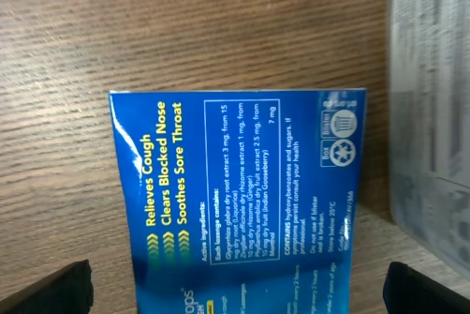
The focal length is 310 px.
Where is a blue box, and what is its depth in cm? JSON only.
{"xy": [241, 158], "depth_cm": 9.7}
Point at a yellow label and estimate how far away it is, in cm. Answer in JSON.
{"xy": [209, 303], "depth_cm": 10.5}
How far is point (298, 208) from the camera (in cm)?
10.2
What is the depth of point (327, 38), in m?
0.121
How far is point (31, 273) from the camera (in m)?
0.131
